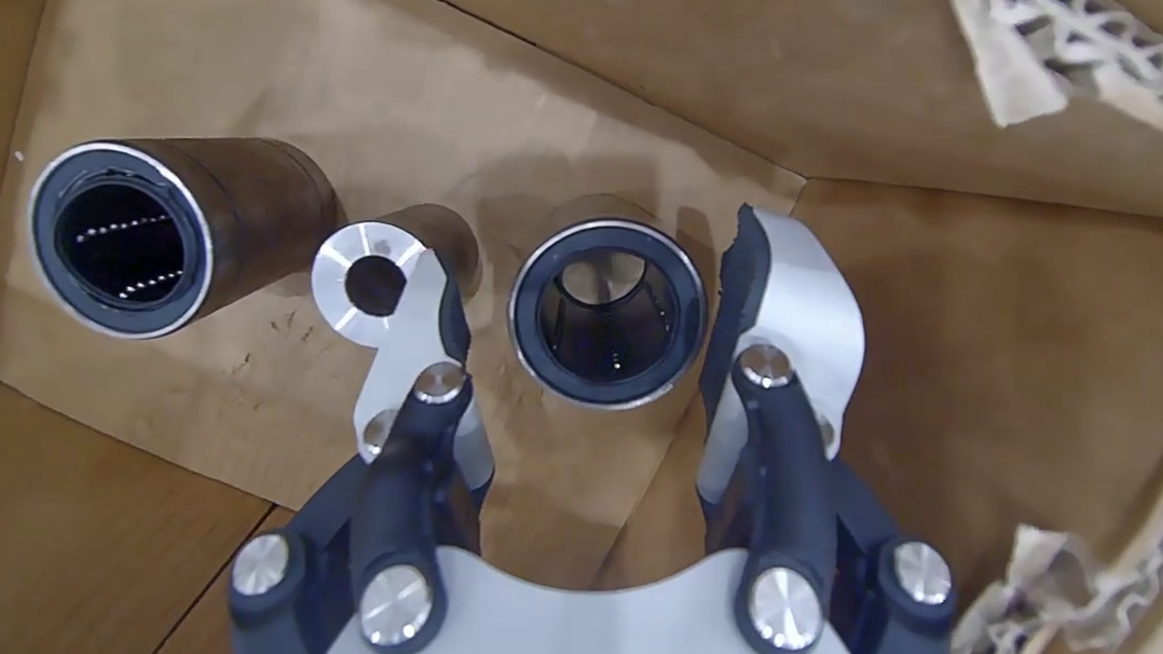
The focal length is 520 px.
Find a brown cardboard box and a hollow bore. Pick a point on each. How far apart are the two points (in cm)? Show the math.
Brown cardboard box: pixel (1075, 277), depth ~ 8.2 cm
Hollow bore: pixel (120, 242), depth ~ 13.4 cm
Gap across the image ~ 21.4 cm
Depth gap = 13.4 - 8.2 = 5.2 cm
Distance = sqrt(gap across the image**2 + depth gap**2) = sqrt(21.4**2 + 5.2**2) = 22.0 cm
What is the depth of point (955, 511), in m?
0.086
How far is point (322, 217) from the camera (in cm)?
18.0
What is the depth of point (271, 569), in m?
0.066
